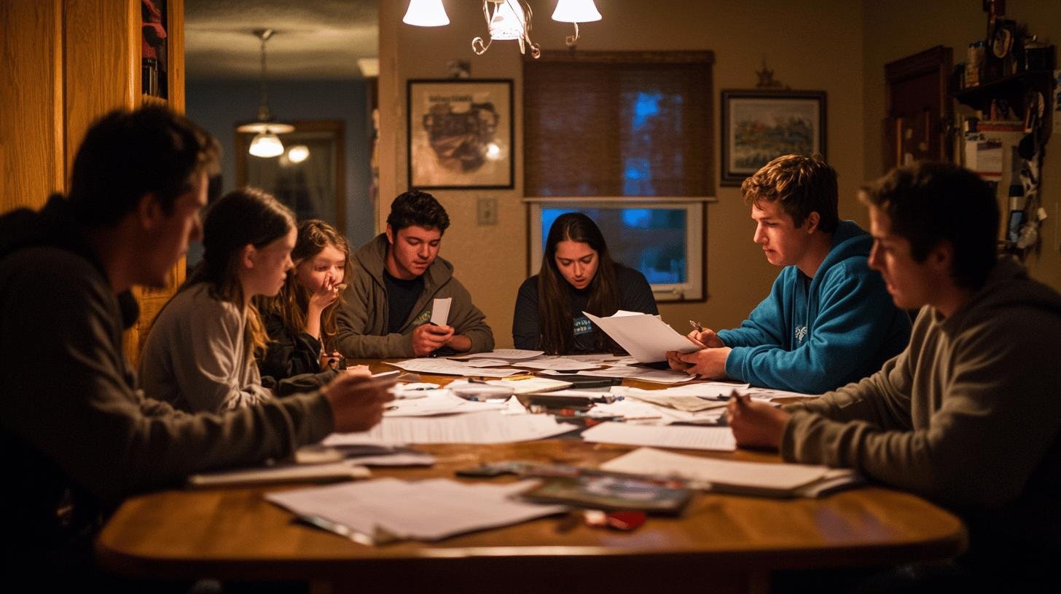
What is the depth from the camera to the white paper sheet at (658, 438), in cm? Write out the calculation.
Opposite edges: (583, 431), (734, 439)
Actual span parallel to the image plane ≈ 26.8 cm
Span in pixels = √((734 − 583)² + (439 − 431)²) = 151 px
Focal length ≈ 980 px
Depth = focal length × actual span / span in pixels = 980 × 26.8 / 151 = 173.9 cm
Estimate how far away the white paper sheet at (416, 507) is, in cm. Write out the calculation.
Opposite edges: (295, 514), (564, 507)
Actual span parallel to the image plane ≈ 33.7 cm
Span in pixels = √((564 − 295)² + (514 − 507)²) = 269 px
Depth = focal length × actual span / span in pixels = 980 × 33.7 / 269 = 122.8 cm
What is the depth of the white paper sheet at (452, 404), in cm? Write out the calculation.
Opposite edges: (385, 415), (503, 404)
Actual span parallel to the image plane ≈ 25.0 cm
Span in pixels = √((503 − 385)² + (415 − 404)²) = 119 px
Depth = focal length × actual span / span in pixels = 980 × 25.0 / 119 = 205.9 cm
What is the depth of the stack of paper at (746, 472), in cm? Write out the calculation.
Opposite edges: (608, 461), (846, 487)
Actual span parallel to the image plane ≈ 34.3 cm
Span in pixels = √((846 − 608)² + (487 − 461)²) = 239 px
Depth = focal length × actual span / span in pixels = 980 × 34.3 / 239 = 140.6 cm
